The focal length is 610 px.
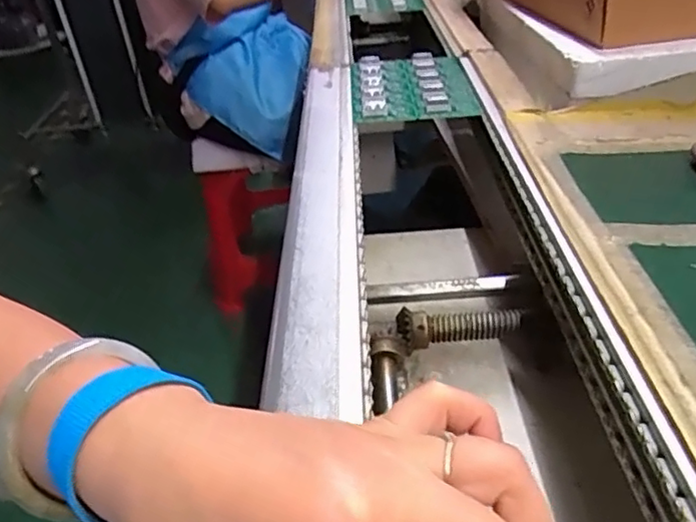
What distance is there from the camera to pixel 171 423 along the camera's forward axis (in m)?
0.195

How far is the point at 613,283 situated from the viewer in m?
0.338

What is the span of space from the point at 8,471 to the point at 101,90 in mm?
2418

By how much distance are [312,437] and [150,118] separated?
2420 millimetres

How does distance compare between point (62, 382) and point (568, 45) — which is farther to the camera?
point (568, 45)

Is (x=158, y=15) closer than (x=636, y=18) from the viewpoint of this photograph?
No

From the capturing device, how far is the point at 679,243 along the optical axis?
1.222 feet

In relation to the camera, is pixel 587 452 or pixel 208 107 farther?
pixel 208 107

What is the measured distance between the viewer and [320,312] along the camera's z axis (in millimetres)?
338

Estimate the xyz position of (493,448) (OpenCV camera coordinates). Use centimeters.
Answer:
(4.5, 5.8, 18.8)

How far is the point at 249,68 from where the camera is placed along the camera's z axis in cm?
140.1

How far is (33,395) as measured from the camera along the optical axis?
23.0 centimetres

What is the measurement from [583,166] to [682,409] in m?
0.268

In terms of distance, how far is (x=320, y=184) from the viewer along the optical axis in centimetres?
48.3

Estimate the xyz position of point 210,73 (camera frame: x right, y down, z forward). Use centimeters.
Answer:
(-30.7, -42.0, 137.7)

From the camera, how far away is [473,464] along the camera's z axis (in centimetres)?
18.6

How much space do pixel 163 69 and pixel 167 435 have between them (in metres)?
1.398

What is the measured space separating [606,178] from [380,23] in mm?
920

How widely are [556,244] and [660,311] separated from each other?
0.302 ft

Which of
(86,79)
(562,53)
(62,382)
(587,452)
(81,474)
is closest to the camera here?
(81,474)

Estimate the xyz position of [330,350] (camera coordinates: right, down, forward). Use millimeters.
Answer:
(-9, 46, 316)

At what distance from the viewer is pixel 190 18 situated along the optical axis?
134.5 centimetres

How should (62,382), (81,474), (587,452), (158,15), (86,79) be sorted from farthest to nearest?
(86,79) > (158,15) > (587,452) > (62,382) > (81,474)
